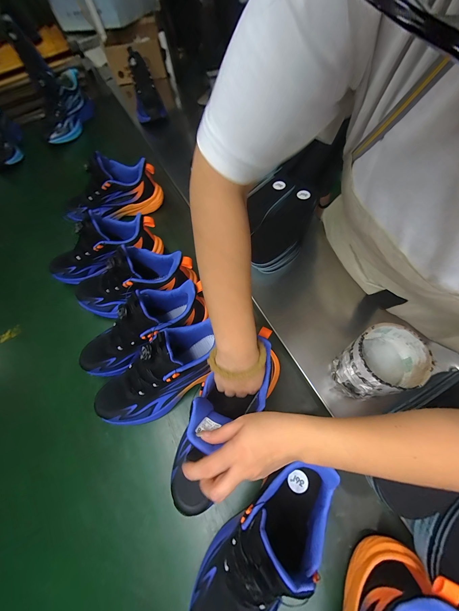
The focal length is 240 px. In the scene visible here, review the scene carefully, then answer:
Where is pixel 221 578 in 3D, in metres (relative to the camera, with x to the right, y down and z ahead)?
(-0.010, 0.318, 0.277)

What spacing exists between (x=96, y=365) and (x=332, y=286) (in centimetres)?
49.1

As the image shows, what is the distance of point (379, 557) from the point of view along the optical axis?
287 millimetres

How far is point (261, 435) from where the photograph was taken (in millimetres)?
252

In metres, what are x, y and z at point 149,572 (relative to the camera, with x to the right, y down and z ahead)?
(-0.112, 0.376, 0.336)

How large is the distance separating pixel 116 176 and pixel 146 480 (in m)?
0.68

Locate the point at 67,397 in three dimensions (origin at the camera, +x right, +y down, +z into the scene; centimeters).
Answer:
(-30.7, 17.4, 45.0)

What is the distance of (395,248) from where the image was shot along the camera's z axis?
0.23 metres

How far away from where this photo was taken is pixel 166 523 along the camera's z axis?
1.165 feet

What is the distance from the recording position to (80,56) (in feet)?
3.24

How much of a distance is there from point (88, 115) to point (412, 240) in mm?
1196

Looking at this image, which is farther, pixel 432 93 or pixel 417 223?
pixel 417 223

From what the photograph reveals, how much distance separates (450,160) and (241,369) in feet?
0.86

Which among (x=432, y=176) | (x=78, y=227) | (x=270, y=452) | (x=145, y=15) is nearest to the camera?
(x=432, y=176)

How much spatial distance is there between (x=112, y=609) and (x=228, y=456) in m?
0.33

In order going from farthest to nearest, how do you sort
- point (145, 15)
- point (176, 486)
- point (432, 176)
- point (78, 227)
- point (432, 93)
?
point (145, 15) → point (78, 227) → point (176, 486) → point (432, 176) → point (432, 93)

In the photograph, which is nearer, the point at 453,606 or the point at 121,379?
the point at 453,606

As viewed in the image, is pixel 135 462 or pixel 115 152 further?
pixel 115 152

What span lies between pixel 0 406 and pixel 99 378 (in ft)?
0.93

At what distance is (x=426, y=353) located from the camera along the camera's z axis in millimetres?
291

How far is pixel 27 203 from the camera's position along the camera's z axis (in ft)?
2.99

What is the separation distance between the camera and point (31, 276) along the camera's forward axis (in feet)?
2.99

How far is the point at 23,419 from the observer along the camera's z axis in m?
0.48
